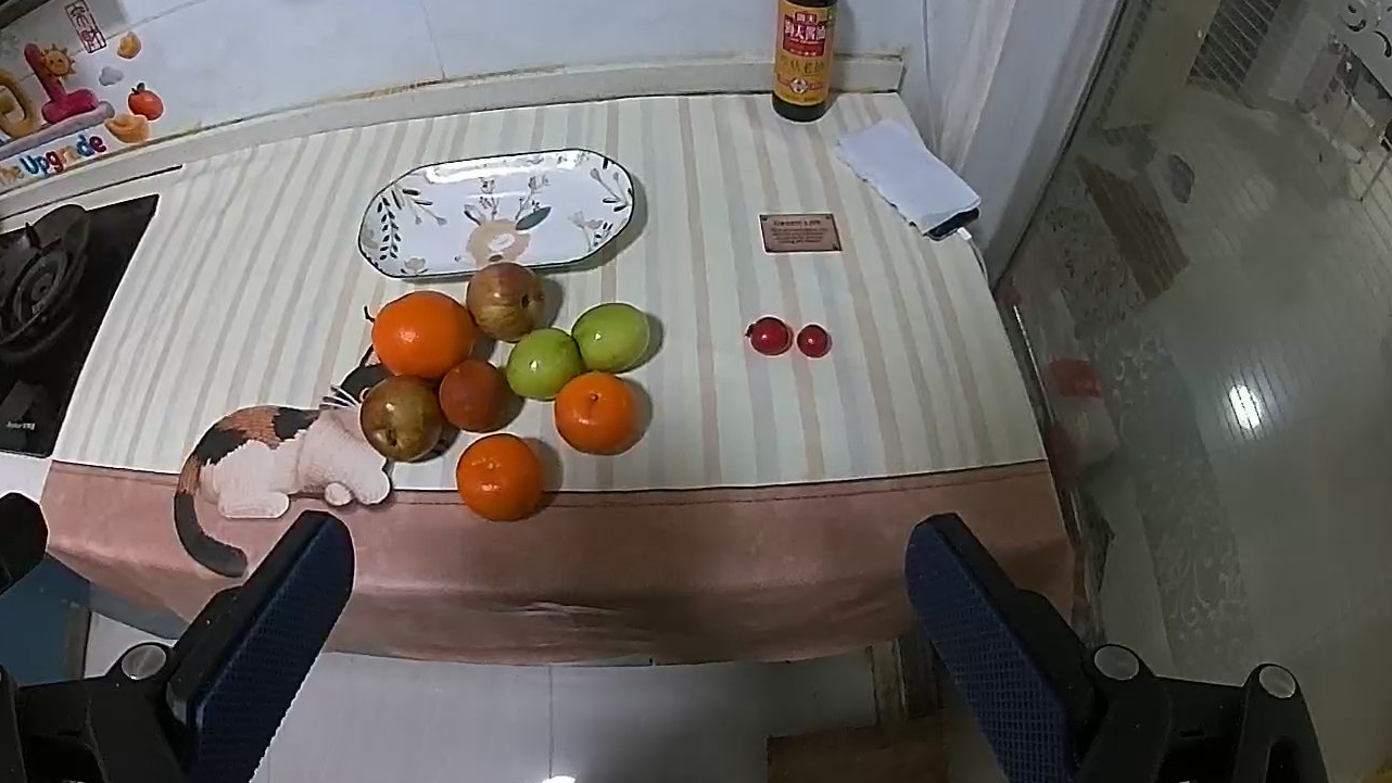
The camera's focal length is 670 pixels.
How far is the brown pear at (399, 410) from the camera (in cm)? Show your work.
Real span ≈ 6.8 cm
Opposite edges: (384, 379), (423, 460)
Span in pixels = √((423 - 384)² + (460 - 379)²) = 90 px
Distance from the camera = focal length · real span / span in pixels = 670 · 6.8 / 90 = 50.6 cm
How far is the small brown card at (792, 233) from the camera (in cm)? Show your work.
Real span ≈ 7.6 cm
Opposite edges: (761, 234), (839, 232)
Span in pixels = √((839 - 761)² + (234 - 232)²) = 78 px
Distance from the camera = focal length · real span / span in pixels = 670 · 7.6 / 78 = 65.3 cm
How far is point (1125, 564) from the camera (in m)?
0.498
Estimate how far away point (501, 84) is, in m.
0.743
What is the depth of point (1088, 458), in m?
0.580
